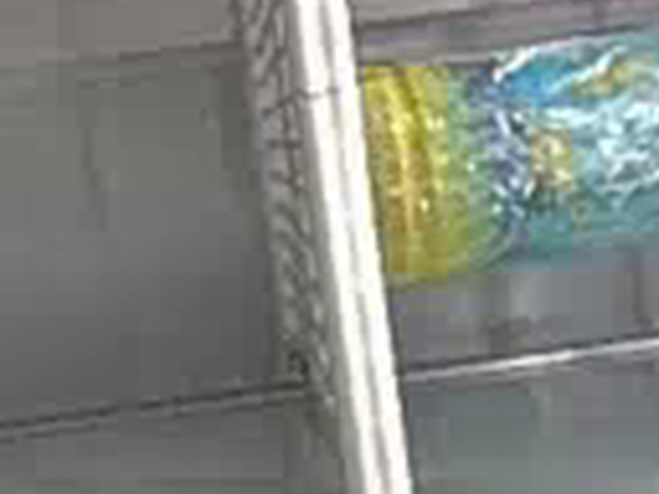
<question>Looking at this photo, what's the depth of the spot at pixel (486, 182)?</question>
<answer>Approx. 31.2 cm</answer>
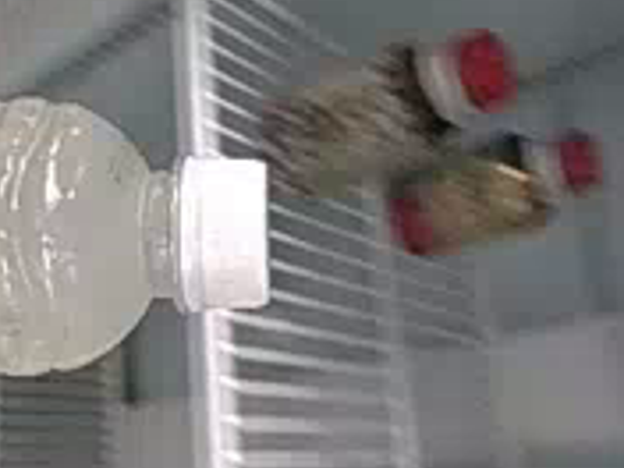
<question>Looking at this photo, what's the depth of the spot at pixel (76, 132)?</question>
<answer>Approx. 14.8 cm</answer>
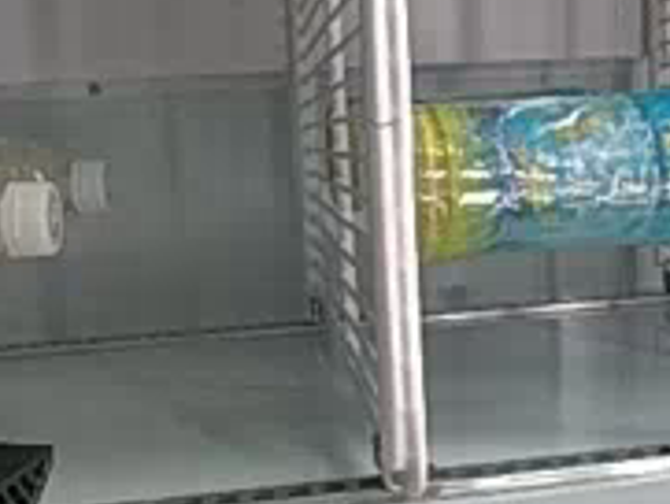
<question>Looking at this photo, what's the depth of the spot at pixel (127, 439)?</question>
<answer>Approx. 40.1 cm</answer>
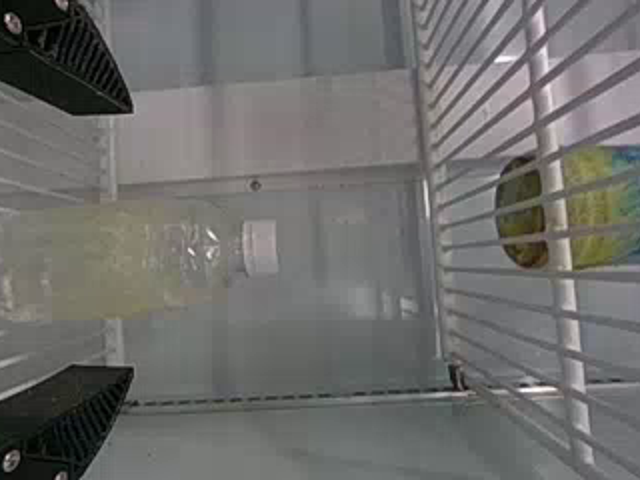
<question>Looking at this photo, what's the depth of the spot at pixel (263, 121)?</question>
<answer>Approx. 37.9 cm</answer>
